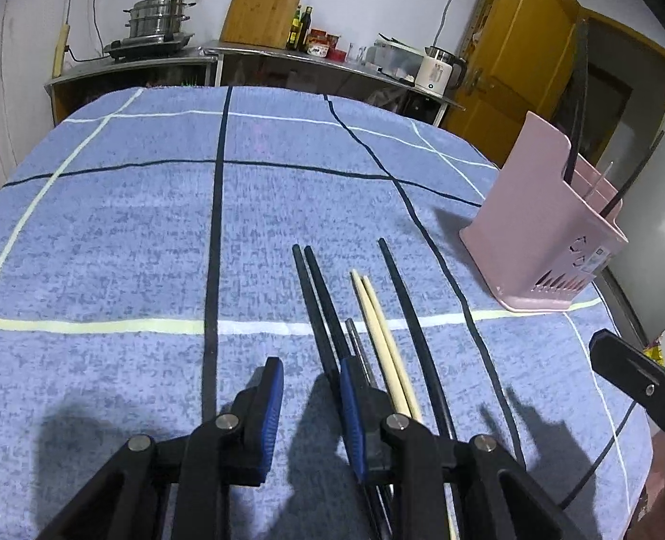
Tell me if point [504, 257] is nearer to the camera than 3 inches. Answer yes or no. No.
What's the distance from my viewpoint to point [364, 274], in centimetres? I'd estimate 18.6 centimetres.
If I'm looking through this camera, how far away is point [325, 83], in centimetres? It's roughly 129.9 centimetres from the lens.
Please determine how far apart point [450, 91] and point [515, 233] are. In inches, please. 52.6 inches
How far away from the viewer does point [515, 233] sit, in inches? I'd estimate 7.9 inches.
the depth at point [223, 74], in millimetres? I'd estimate 1071 millimetres.
